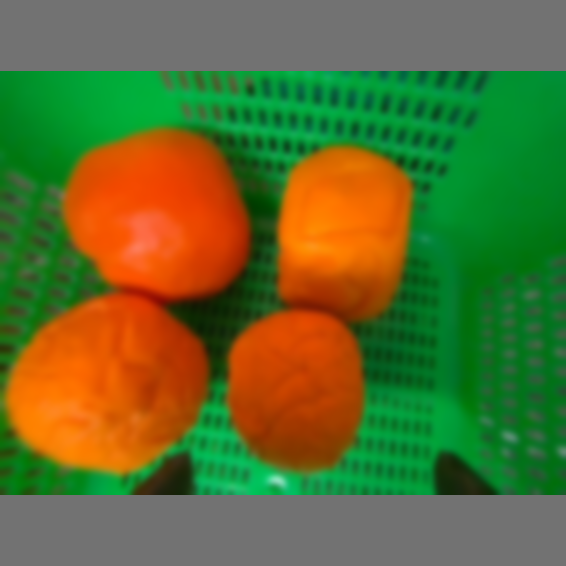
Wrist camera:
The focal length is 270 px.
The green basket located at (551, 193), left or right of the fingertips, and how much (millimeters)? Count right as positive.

97

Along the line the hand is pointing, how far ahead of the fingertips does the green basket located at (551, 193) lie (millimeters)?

56

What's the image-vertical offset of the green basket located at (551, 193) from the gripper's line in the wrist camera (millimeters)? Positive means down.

-81

